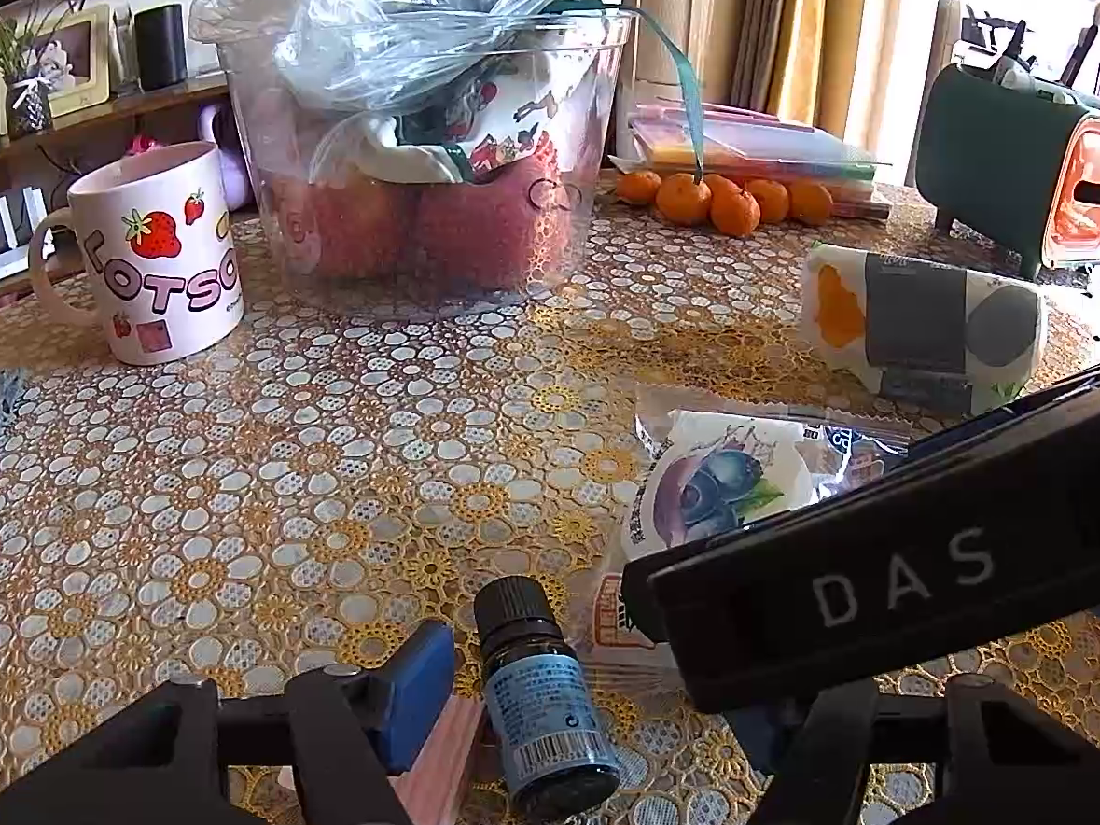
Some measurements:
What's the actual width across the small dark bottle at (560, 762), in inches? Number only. 0.9
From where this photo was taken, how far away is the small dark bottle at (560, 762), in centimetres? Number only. 13.7
